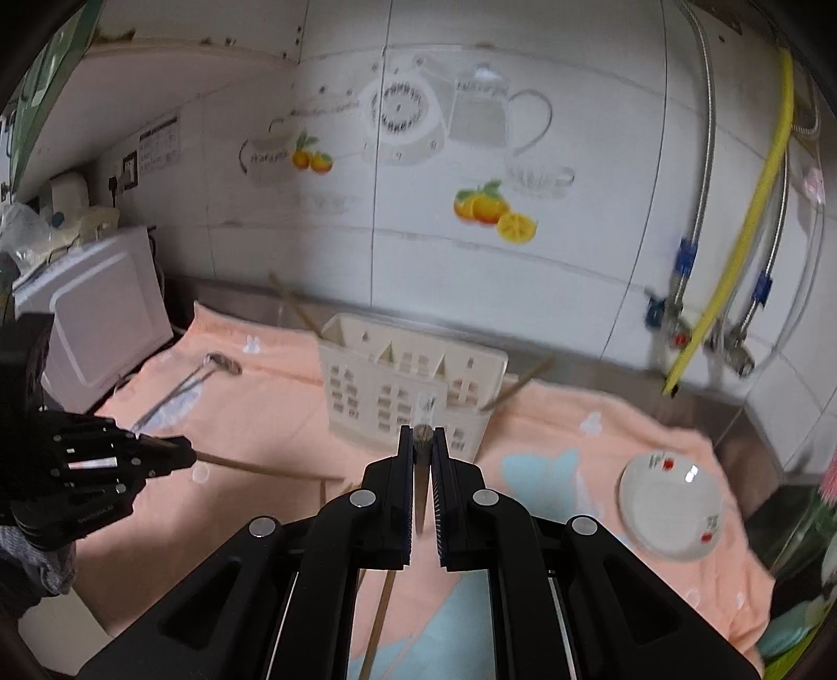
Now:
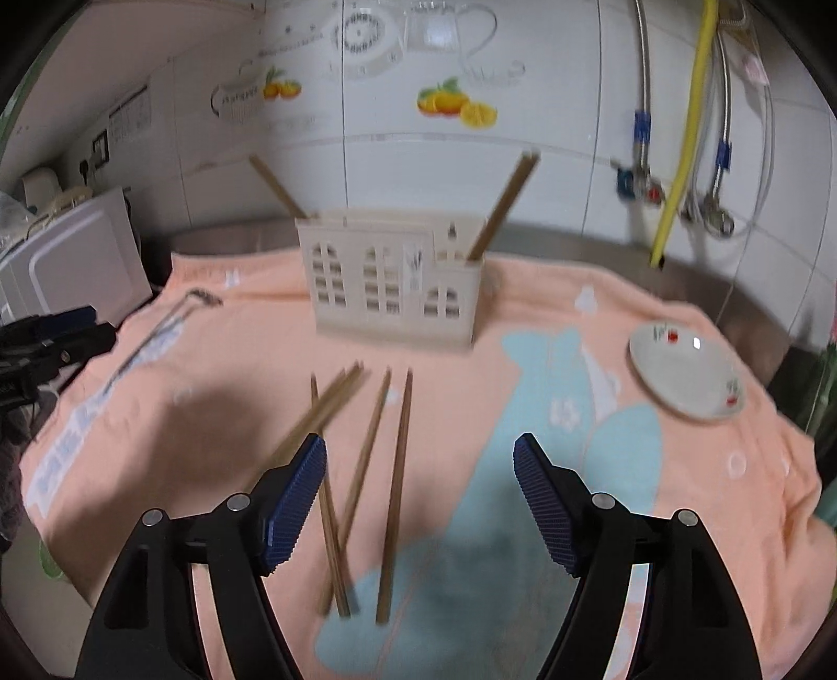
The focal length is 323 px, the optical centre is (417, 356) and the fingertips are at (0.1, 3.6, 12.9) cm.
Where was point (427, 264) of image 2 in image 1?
[438, 408]
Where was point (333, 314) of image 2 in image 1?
[345, 421]
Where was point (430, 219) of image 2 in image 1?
[450, 351]
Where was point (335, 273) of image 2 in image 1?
[351, 392]
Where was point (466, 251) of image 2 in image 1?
[479, 403]
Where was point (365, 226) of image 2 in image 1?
[384, 360]
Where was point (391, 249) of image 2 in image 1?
[406, 390]
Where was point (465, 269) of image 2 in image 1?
[475, 416]
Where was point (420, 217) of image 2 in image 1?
[440, 347]
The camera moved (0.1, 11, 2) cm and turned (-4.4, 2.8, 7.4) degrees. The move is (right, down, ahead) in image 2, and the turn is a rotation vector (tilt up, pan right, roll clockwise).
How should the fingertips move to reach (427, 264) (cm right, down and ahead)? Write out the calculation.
Match in image 1: (438, 408)
Lens distortion: small
Without the rotation = (438, 408) rotated by (4.4, -2.8, -7.4) degrees = (427, 381)
Parallax in y = 381 - 264 = 117 px
Pixels from centre = 381 - 356 = 25 px
Depth = (focal length · move down - pixels from centre · move ahead) / parallax = (323 · 11 - 25 · 2) / 117 = (3553 - 50) / 117 = 3503 / 117 = 29.9 cm
Right of the camera ≈ 1.0 cm
Down from the camera ≈ -8.7 cm
From the fingertips = (right, down, depth) - fingertips = (1.0, -8.7, 29.9) - (0.1, 3.6, 12.9) = (0.9, -12.3, 17.0) cm
Would closing now pinch that exact spot? no
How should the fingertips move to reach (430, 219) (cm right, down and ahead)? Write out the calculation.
Match in image 1: (450, 351)
Lens distortion: too large to triangulate
Depth ≈ 32.4 cm
Right of the camera ≈ 1.5 cm
Down from the camera ≈ -14.7 cm
From the fingertips = (right, down, depth) - fingertips = (1.5, -14.7, 32.4) - (0.1, 3.6, 12.9) = (1.4, -18.3, 19.5) cm
Would closing now pinch that exact spot? no
